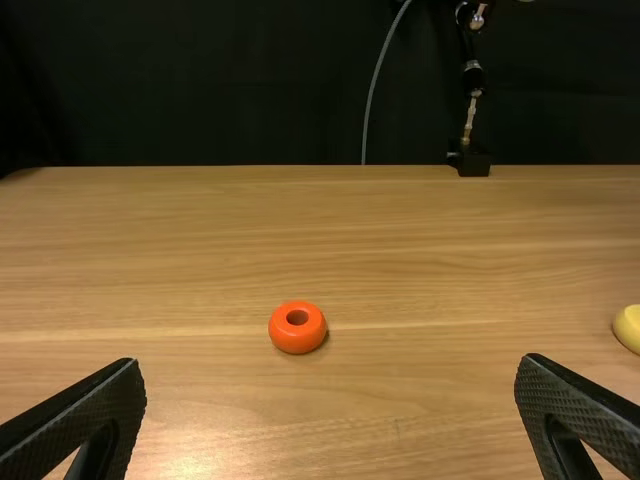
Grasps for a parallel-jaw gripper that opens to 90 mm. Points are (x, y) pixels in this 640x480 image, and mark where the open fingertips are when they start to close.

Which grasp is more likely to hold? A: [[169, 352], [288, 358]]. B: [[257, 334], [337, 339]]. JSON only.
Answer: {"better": "B", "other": "finger_hits_object"}

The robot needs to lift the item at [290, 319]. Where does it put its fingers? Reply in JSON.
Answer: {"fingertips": [[255, 335], [338, 332]]}

